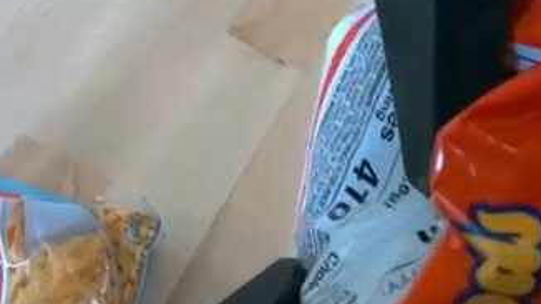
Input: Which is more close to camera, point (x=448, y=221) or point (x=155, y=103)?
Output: point (x=448, y=221)
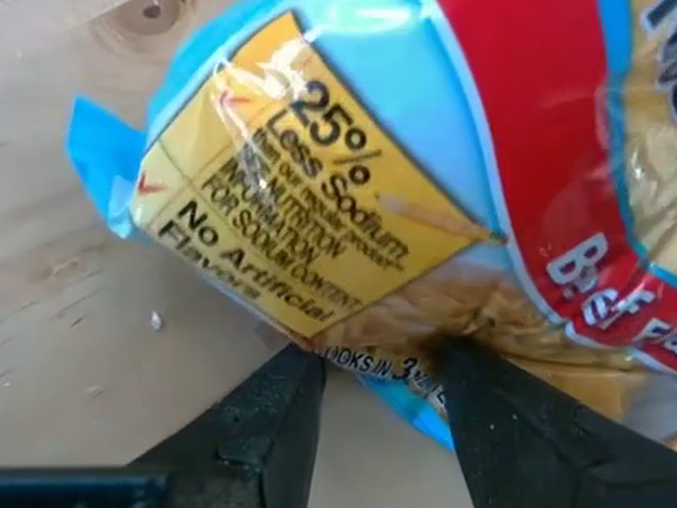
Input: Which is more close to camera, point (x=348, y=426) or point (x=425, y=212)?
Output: point (x=425, y=212)
